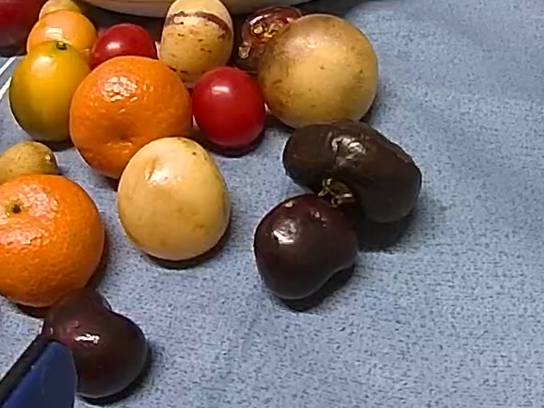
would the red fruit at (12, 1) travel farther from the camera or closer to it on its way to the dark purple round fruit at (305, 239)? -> closer
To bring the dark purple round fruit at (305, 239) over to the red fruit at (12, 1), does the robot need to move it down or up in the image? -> up
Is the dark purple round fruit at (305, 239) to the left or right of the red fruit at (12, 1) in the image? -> right
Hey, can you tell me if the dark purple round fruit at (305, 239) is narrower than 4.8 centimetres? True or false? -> true
